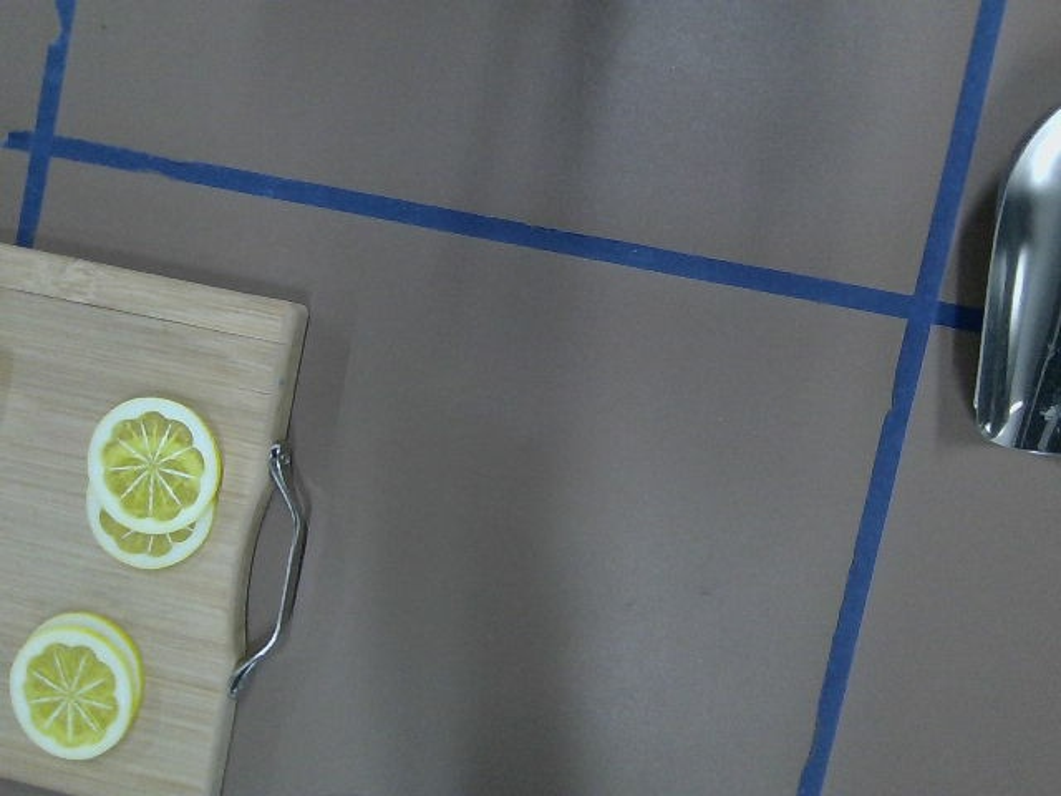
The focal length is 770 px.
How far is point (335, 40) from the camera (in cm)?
34.1
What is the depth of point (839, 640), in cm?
33.4
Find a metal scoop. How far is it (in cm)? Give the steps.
Position in the image: (1018, 377)
Opposite edges: (1017, 151), (1017, 448)
Apparent size = 448 - 151 = 297 px
Actual size ~ 11.8 cm
Depth = focal length * actual size / apparent size = 770 * 11.8 / 297 = 30.6 cm
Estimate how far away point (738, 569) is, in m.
0.336
